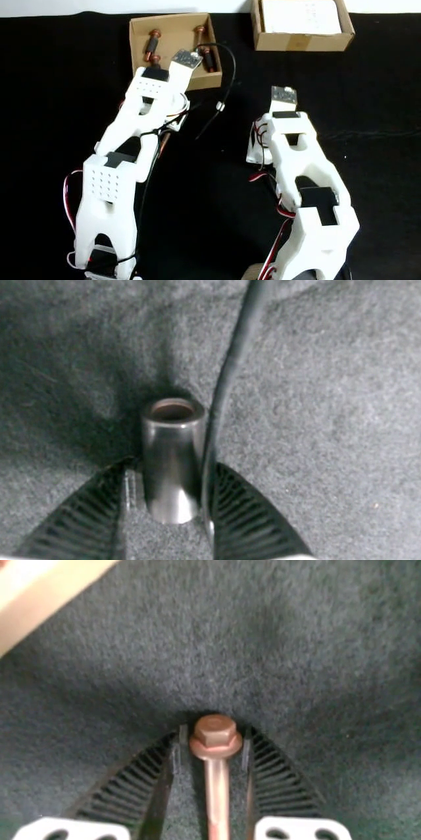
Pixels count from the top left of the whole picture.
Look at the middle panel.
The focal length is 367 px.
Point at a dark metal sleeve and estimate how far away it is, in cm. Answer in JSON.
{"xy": [172, 455], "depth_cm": 11.5}
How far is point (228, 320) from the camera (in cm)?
14.5
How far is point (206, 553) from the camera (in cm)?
17.6
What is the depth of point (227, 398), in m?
0.15
